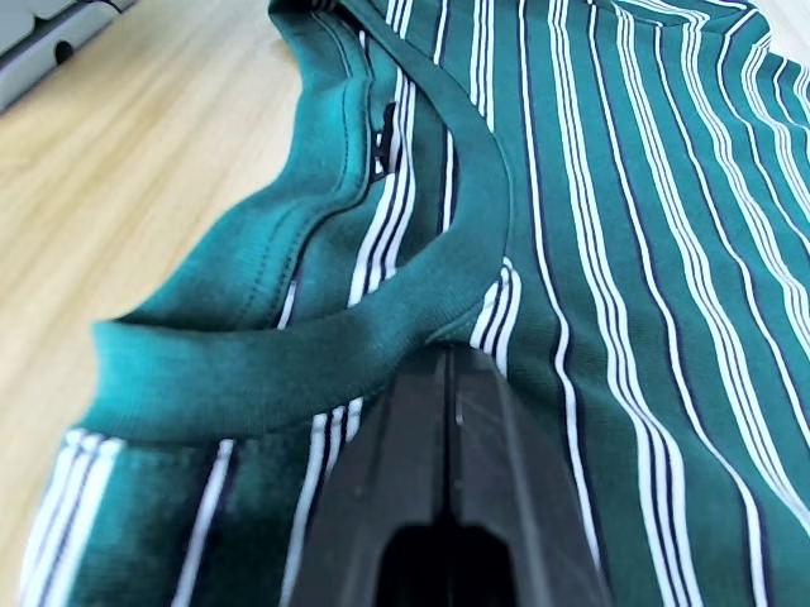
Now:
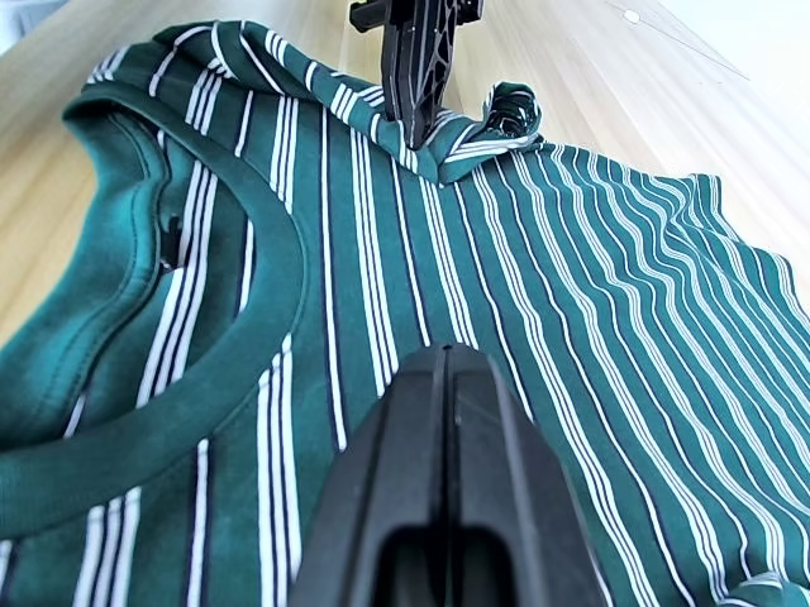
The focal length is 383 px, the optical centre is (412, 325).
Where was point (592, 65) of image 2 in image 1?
out of view
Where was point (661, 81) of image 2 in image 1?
out of view
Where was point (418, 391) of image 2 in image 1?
on the gripper
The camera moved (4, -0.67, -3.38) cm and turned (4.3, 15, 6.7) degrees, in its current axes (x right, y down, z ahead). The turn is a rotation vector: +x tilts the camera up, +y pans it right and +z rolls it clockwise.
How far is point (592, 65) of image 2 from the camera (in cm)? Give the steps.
In image 1: out of view, so can't triangulate
Depth by eye ~ 46.4 cm
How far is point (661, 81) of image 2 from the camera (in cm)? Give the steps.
In image 1: out of view, so can't triangulate
Depth by eye ~ 51.0 cm
